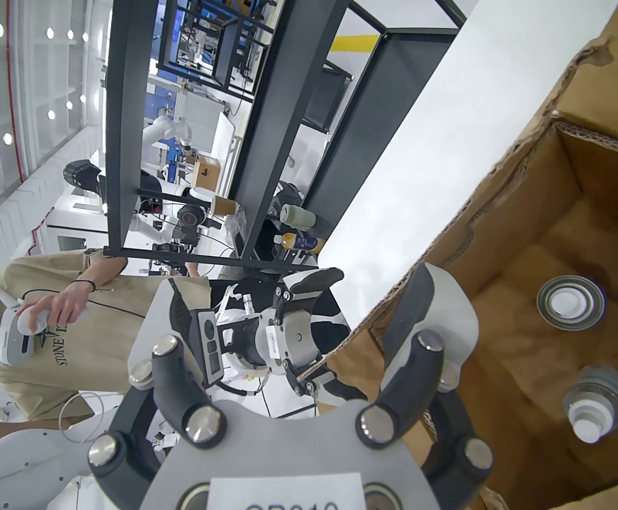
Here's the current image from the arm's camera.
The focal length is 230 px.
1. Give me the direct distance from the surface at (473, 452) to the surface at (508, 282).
0.296 metres
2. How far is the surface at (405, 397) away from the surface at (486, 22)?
0.524 metres
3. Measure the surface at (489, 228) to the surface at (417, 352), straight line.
0.186 metres
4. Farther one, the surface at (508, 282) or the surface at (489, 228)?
the surface at (508, 282)
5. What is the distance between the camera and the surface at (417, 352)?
0.070 metres
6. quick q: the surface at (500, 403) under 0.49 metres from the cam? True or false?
true
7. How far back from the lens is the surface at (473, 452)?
0.061 metres
